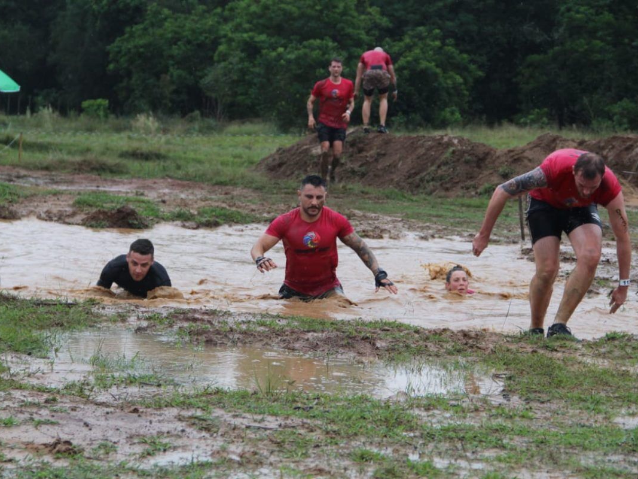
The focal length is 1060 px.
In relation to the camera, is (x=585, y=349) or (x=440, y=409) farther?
(x=585, y=349)

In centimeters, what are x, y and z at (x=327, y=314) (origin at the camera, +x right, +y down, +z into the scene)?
(8, 69, 981)

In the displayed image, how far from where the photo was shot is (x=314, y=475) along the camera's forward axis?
4559 millimetres

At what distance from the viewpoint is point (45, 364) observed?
21.7ft

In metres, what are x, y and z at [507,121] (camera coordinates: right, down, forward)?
(7.41, -4.62, 41.71)

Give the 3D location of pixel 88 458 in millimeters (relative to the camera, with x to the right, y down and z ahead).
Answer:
(-1013, 962, 4666)

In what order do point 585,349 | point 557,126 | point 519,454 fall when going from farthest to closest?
point 557,126 > point 585,349 > point 519,454

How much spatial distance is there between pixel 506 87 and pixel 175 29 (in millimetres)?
15895

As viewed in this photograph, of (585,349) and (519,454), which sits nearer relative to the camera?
(519,454)

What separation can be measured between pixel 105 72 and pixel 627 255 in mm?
49907

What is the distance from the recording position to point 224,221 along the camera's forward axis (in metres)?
16.7

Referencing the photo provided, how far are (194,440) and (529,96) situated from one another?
42.6 m

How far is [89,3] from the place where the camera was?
2119 inches

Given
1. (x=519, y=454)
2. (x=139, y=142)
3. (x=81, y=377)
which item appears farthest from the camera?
(x=139, y=142)

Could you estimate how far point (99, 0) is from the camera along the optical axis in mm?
53529

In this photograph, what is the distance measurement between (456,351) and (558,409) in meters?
1.73

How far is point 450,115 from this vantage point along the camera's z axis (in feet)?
135

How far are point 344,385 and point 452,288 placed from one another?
5.38m

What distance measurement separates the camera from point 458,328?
9.40m

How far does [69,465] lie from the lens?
4557 mm

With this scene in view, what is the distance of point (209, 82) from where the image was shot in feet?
156

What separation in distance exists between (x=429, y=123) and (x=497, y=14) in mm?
9239

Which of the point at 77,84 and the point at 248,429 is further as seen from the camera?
the point at 77,84
